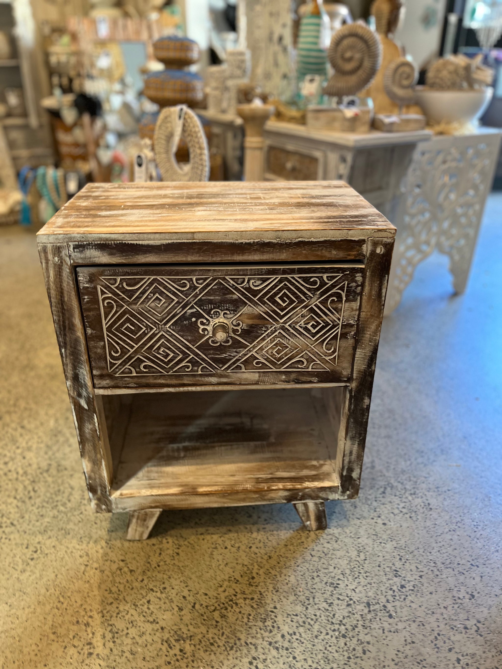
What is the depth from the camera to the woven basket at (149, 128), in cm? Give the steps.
Edges: (157, 111), (150, 140)
Actual size parallel to the image plane ≈ 11.7 cm
Size in the image = √((157 − 150)² + (140 − 111)²) = 30 px
Focal length ≈ 510 px
Depth = focal length × actual size ÷ size in the image = 510 × 11.7 ÷ 30 = 198.9 cm
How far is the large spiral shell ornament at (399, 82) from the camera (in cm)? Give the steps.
Edges: (402, 57), (400, 107)
Actual size parallel to the image plane ≈ 18.3 cm
Size in the image = √((402 − 400)² + (107 − 57)²) = 50 px
Depth = focal length × actual size ÷ size in the image = 510 × 18.3 ÷ 50 = 186.7 cm
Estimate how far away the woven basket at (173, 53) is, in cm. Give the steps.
Edges: (153, 51), (199, 51)
Actual size parallel to the image plane ≈ 18.0 cm
Size in the image = 199 − 153 = 46 px
Depth = focal length × actual size ÷ size in the image = 510 × 18.0 ÷ 46 = 199.6 cm
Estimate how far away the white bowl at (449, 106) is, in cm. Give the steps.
Edges: (416, 100), (489, 100)
Actual size parallel to the image plane ≈ 28.5 cm
Size in the image = 489 − 416 = 73 px
Depth = focal length × actual size ÷ size in the image = 510 × 28.5 ÷ 73 = 199.1 cm
